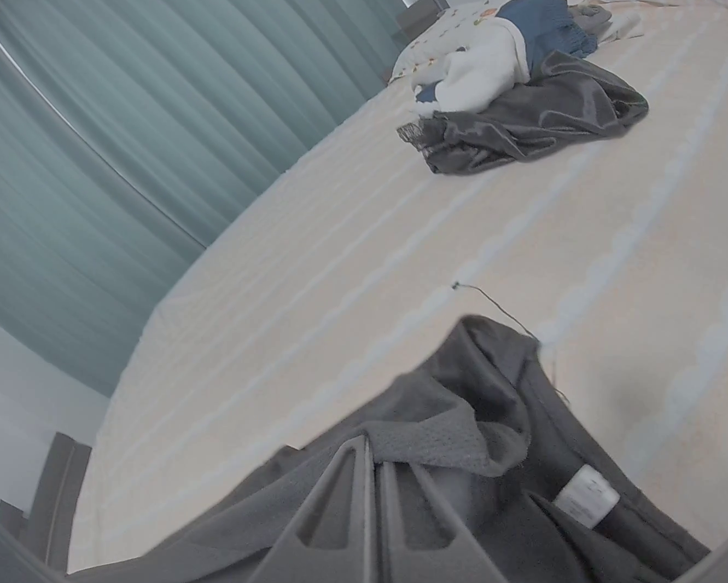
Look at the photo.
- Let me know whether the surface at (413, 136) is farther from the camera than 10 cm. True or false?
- True.
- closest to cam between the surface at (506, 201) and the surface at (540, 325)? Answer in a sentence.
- Between the surface at (506, 201) and the surface at (540, 325), the one more in the foreground is the surface at (540, 325).
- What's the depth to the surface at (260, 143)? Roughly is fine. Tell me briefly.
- The camera depth at the surface at (260, 143) is 129 cm.
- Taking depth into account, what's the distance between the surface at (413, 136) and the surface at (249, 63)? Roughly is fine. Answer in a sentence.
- The actual distance between the surface at (413, 136) and the surface at (249, 63) is close to 135 cm.
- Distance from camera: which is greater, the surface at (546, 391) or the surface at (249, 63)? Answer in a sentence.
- Depth comparison of the surface at (546, 391) and the surface at (249, 63): the farther is the surface at (249, 63).
